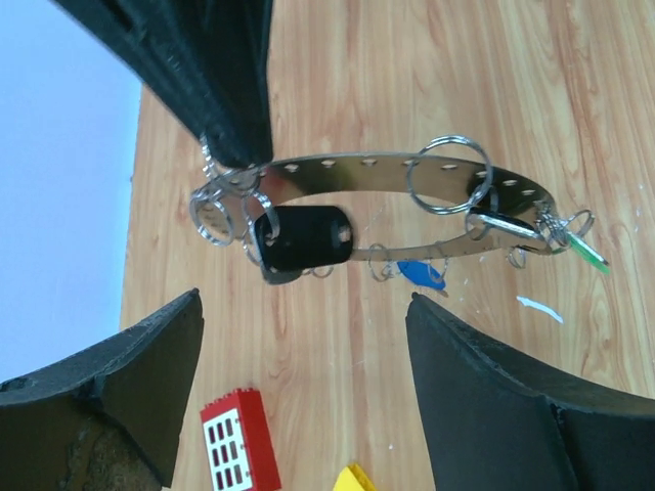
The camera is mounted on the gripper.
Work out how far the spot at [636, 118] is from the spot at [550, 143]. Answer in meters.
about 0.053m
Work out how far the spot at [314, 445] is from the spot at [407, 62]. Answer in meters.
about 0.372m
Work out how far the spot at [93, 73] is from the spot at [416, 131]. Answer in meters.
about 0.619m
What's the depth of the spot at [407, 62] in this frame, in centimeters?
about 42.7cm
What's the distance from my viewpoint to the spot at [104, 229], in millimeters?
about 703mm
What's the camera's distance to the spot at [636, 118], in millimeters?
about 303mm
